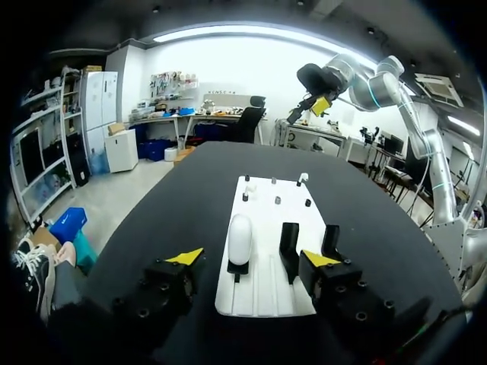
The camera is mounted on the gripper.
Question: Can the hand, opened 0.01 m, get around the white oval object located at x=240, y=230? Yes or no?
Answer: No

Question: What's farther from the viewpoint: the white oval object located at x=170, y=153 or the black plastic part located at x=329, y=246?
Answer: The white oval object

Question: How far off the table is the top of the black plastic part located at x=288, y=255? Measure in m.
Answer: 0.047 m

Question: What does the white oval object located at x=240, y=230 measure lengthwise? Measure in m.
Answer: 0.052 m

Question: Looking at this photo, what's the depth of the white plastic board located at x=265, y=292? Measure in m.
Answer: 0.146 m

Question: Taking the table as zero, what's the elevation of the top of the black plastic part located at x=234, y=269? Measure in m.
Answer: 0.032 m

